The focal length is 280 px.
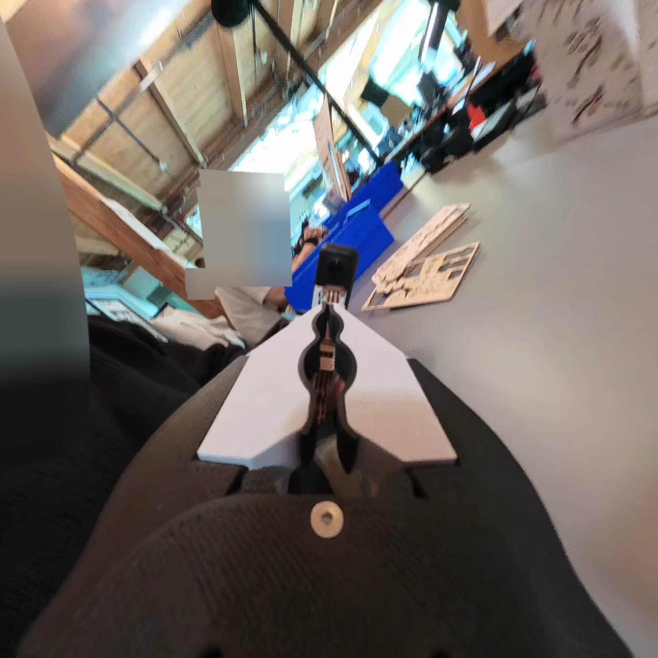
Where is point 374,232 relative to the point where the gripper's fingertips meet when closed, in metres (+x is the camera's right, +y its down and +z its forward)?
(0.101, -0.202, 0.468)

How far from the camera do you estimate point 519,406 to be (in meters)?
0.17

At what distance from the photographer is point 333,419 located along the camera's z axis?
31.1cm

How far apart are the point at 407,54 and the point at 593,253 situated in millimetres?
6328

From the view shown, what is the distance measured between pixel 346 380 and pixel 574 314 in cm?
18.0

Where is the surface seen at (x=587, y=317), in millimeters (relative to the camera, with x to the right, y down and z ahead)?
(164, -7, 176)

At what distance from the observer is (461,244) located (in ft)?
1.24

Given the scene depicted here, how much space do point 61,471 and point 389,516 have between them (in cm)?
26.5

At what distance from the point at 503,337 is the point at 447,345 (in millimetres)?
50

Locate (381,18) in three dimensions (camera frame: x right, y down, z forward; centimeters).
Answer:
(93.0, -549.3, 488.2)

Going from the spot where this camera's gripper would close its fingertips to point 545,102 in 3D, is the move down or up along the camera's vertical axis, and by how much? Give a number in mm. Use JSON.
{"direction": "up", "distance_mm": 405}

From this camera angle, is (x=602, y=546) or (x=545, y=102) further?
(x=545, y=102)

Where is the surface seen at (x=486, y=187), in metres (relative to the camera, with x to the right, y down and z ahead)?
(0.254, -0.229, 0.445)

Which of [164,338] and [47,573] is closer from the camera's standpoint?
[47,573]

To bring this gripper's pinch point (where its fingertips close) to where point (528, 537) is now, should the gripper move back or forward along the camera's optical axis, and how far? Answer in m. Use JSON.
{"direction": "back", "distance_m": 0.101}

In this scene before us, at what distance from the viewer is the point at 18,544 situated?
0.16 m

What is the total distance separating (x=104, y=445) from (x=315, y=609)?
0.28 m

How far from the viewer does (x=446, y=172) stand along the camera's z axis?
2.372ft

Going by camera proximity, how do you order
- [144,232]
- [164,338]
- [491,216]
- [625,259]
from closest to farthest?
[625,259] → [491,216] → [164,338] → [144,232]

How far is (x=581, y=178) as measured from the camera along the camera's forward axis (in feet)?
0.92

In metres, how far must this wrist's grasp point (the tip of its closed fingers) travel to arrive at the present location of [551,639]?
0.13

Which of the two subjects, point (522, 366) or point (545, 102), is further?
point (545, 102)

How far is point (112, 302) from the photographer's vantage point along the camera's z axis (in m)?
0.91

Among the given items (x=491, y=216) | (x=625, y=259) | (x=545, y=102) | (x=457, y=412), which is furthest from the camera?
(x=545, y=102)

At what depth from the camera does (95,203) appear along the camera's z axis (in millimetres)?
1677

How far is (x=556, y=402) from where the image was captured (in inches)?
6.12

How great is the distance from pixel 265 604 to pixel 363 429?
3.8 centimetres
